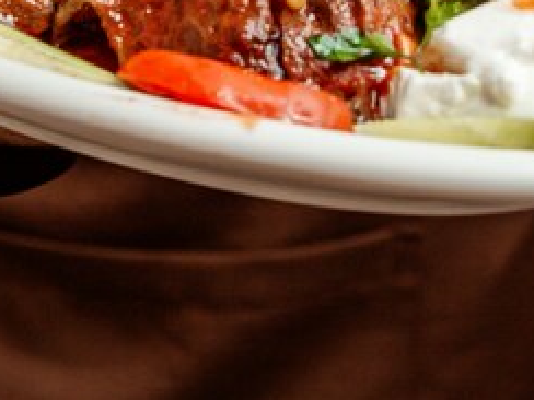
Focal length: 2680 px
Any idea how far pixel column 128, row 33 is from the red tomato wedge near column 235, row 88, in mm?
48
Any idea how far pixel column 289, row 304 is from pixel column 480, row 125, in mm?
345
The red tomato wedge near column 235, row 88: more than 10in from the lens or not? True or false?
True.
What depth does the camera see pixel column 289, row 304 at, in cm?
98.0
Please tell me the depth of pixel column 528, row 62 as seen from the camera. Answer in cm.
67.2
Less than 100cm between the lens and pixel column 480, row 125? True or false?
True.
